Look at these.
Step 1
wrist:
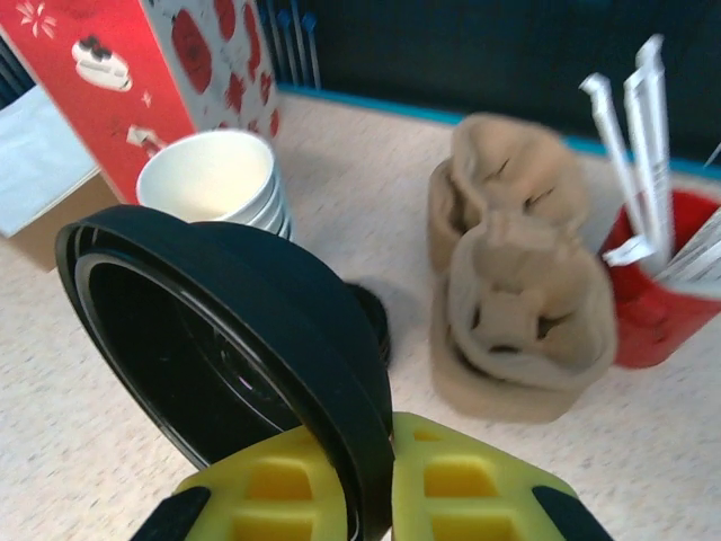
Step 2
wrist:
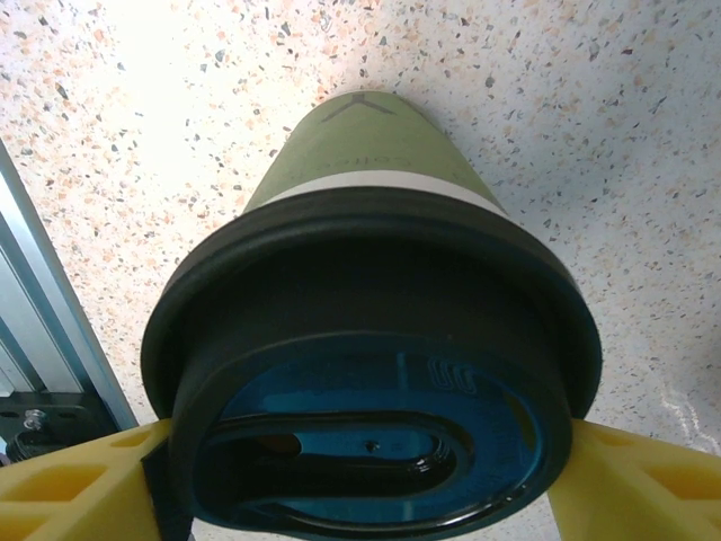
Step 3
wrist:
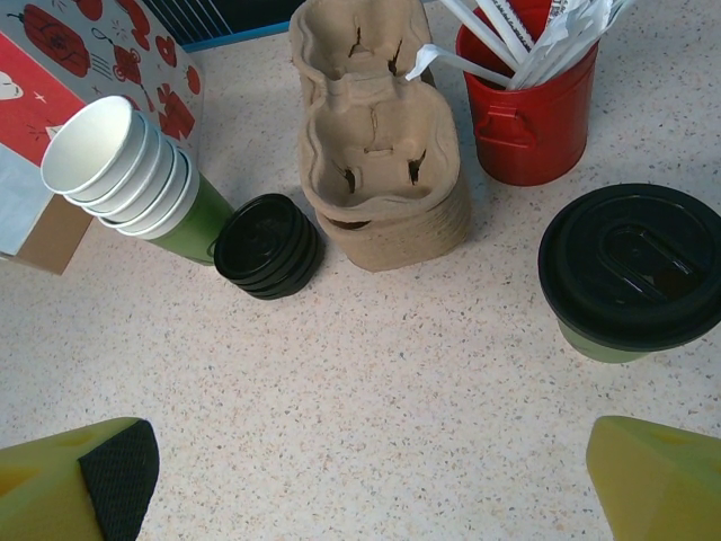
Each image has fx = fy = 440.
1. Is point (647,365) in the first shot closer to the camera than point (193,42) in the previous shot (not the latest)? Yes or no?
no
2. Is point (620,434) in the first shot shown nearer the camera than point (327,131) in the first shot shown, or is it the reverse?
point (620,434) in the first shot shown
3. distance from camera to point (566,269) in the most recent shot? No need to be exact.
around 0.22 meters
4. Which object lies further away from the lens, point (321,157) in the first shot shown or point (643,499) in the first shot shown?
point (321,157) in the first shot shown
